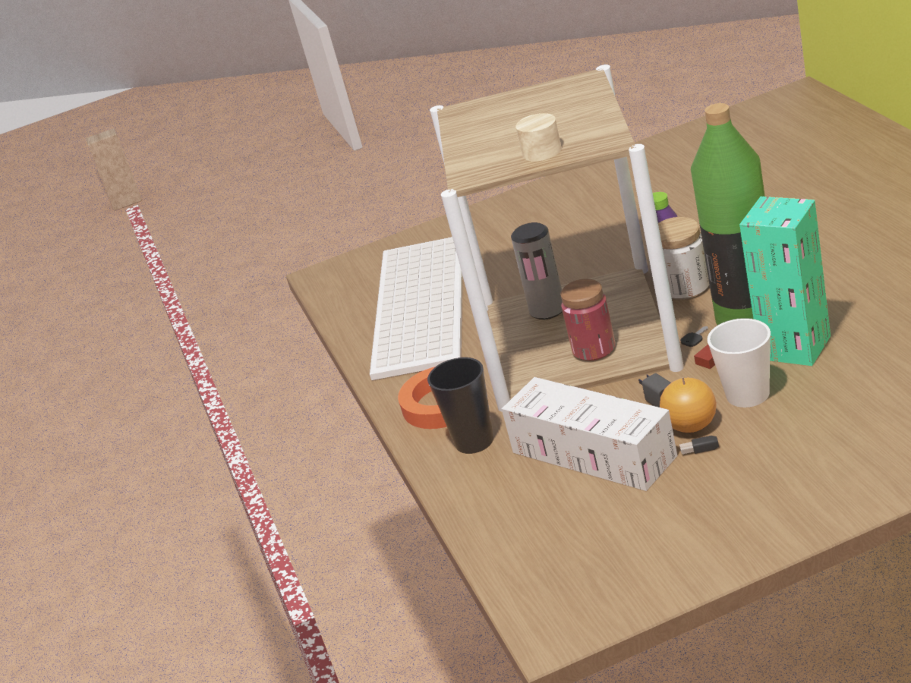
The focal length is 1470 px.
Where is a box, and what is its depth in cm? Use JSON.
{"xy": [786, 277], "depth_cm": 181.0}
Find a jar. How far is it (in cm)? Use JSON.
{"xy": [683, 257], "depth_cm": 202.8}
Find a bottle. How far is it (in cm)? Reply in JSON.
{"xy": [725, 209], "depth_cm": 186.6}
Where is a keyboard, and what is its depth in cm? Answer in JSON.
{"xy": [417, 310], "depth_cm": 219.0}
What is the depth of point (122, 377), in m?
4.140
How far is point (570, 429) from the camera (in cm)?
176.2
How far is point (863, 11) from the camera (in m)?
2.334
